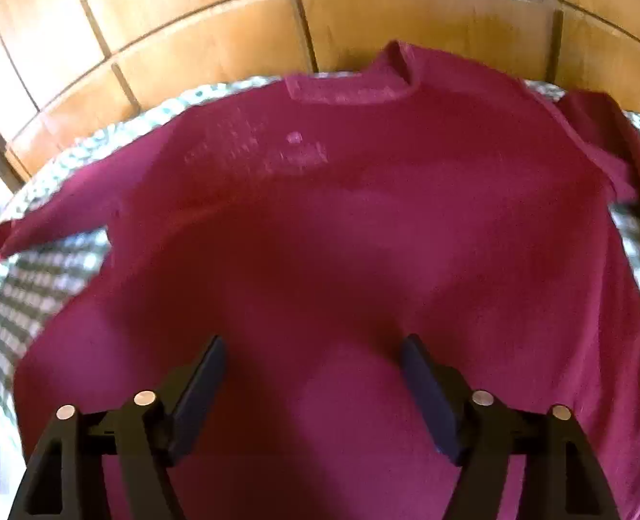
Along the camera's viewing axis, the spot at pixel column 272, row 292 is 13.9 centimetres out.
Of the spot at pixel column 92, row 228 and the spot at pixel column 476, row 181, the one in front from the camera's view is the spot at pixel column 476, row 181.
Checking the spot at pixel column 376, row 105 against the spot at pixel column 467, row 204, the one with less depth is the spot at pixel column 467, row 204.
The distance separating the spot at pixel column 272, row 292 and the spot at pixel column 306, row 366 is roughly 4.0 centimetres.
Judging by eye, the spot at pixel column 306, row 366 is 11.6 centimetres from the camera.
The z-distance from the camera to the spot at pixel column 201, row 511 is 8.3 centimetres.
The straight-line distance between the spot at pixel column 201, row 511 and the spot at pixel column 476, row 181 is 22.4 centimetres.
A string stretched from the spot at pixel column 376, row 105 to the spot at pixel column 92, row 228 would measure 32.4 centimetres.
